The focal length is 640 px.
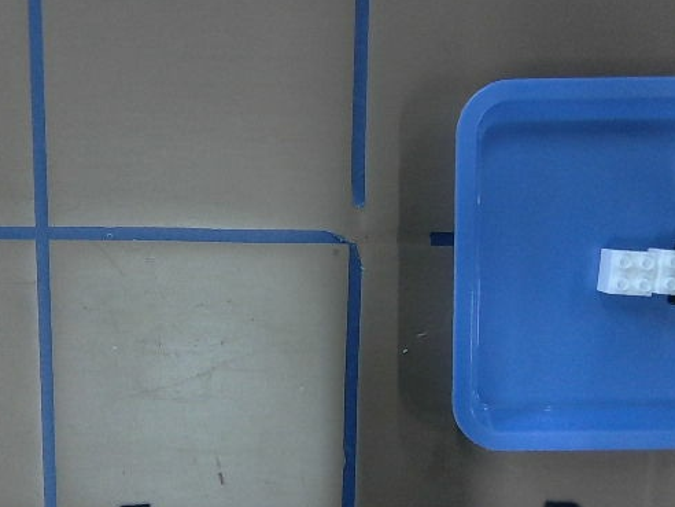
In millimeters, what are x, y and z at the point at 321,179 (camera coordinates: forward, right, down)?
(481, -12, -55)

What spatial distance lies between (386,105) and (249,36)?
4.41 inches

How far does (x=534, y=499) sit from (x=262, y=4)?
433mm

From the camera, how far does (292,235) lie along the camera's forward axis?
0.483 meters

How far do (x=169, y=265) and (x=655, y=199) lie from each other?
368 mm

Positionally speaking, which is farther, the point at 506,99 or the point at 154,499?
the point at 154,499

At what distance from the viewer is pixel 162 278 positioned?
48.2cm

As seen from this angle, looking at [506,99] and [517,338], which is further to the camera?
[517,338]

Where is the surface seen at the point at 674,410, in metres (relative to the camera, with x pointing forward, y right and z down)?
(0.500, 0.259, 0.121)

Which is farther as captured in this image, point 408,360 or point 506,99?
point 408,360

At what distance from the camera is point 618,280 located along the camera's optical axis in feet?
1.548

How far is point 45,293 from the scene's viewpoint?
0.480m

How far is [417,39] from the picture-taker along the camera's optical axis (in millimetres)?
474

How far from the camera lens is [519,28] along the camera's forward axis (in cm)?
47.6

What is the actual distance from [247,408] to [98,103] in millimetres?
258

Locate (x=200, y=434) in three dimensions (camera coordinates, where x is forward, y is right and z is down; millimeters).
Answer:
(494, -108, 144)

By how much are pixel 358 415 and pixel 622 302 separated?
0.716 feet

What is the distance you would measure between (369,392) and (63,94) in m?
0.323

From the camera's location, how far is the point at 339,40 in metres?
0.472

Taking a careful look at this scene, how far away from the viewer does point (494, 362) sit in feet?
1.627

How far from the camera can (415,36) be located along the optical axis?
474 millimetres
